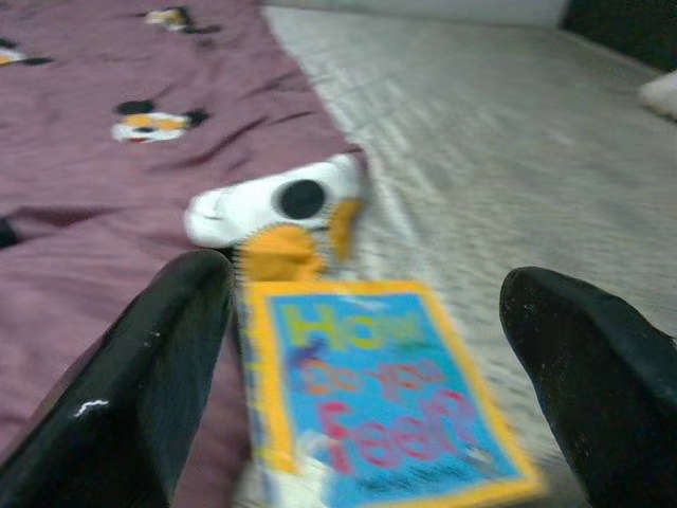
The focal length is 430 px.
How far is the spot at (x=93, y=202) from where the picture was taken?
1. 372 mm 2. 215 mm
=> 1.
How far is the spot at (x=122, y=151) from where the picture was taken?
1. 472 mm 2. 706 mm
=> 1.
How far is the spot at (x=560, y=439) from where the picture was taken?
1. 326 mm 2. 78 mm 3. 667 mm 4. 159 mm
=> 2.
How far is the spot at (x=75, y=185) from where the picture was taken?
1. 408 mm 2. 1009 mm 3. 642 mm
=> 1.
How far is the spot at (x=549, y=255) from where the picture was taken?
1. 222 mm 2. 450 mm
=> 2.
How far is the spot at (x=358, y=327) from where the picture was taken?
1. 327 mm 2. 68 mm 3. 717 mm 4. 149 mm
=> 1.
